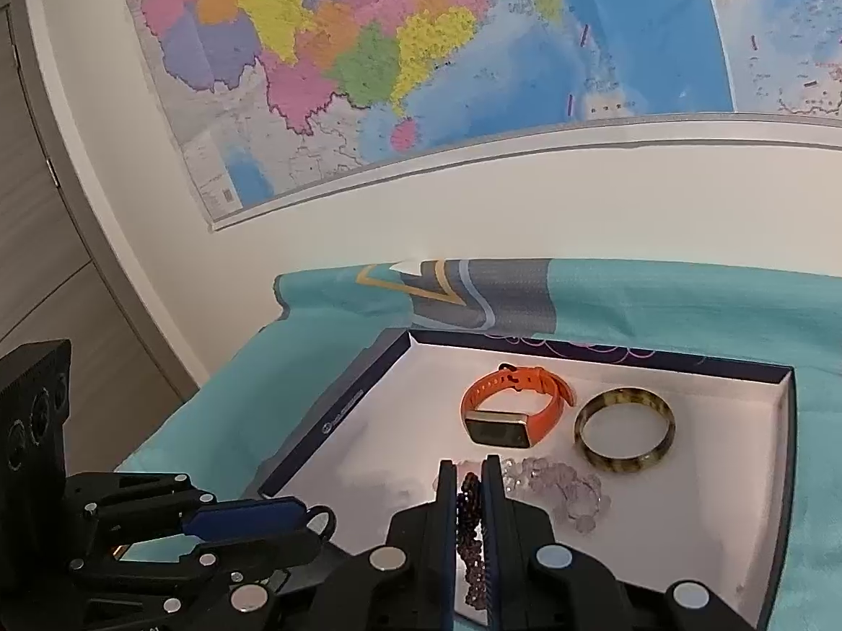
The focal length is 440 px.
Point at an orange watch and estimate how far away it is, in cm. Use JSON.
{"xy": [504, 430], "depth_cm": 26.4}
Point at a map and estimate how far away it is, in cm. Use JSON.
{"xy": [327, 22], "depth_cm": 30.7}
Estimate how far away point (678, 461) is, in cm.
22.3
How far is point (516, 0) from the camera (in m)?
0.232
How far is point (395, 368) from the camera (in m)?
0.365
